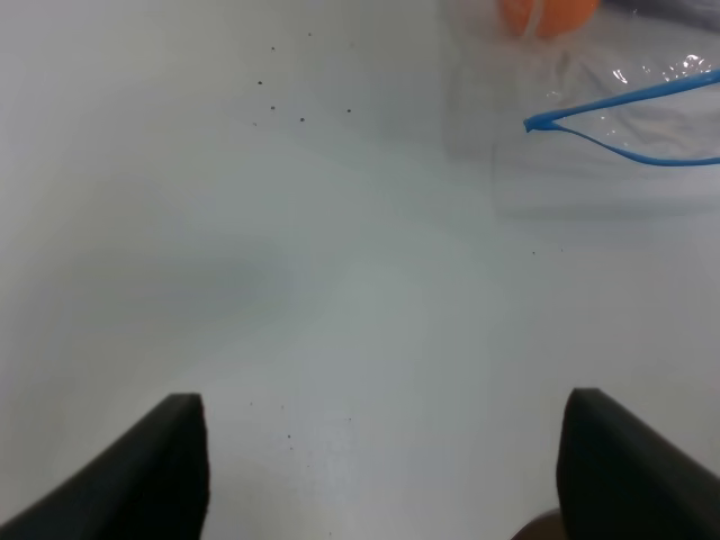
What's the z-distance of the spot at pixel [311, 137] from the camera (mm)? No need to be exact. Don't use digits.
four hundred sixty-four millimetres
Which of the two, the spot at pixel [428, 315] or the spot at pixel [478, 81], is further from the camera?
the spot at pixel [478, 81]
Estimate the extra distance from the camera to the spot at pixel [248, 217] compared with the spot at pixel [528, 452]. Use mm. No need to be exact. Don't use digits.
seventy-nine millimetres
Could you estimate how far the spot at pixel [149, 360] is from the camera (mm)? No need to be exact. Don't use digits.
three hundred seventy-nine millimetres
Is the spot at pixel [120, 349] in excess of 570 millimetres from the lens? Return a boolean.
false
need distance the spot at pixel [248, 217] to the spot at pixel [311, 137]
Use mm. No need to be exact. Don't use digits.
seventy-six millimetres
